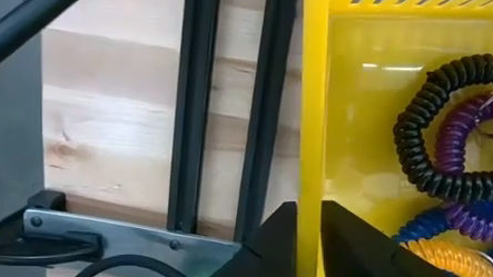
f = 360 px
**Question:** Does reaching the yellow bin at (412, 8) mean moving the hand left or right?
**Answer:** right

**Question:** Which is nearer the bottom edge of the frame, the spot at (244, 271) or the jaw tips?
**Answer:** the spot at (244, 271)

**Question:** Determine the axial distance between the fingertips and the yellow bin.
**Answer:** 11.7 centimetres

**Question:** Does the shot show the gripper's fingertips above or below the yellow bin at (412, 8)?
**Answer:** below

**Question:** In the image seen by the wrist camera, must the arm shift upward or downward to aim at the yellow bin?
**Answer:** up

